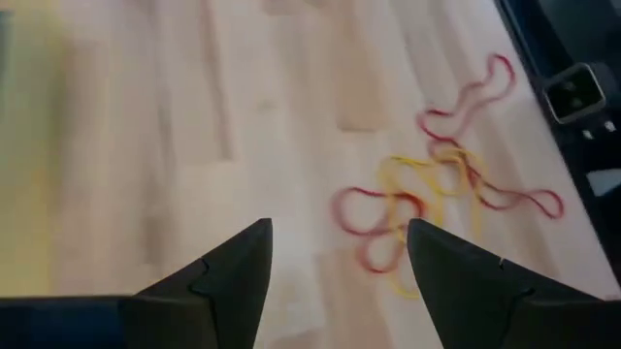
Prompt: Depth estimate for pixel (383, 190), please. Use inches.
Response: 10.1 inches.

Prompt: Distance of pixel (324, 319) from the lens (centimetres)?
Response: 21.6 centimetres.

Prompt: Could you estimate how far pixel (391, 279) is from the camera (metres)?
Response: 0.236 metres.

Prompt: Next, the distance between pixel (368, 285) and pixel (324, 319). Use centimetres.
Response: 4.0 centimetres.

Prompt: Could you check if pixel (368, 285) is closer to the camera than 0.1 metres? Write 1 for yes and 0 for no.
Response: 0

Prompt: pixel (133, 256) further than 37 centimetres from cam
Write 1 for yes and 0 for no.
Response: 0

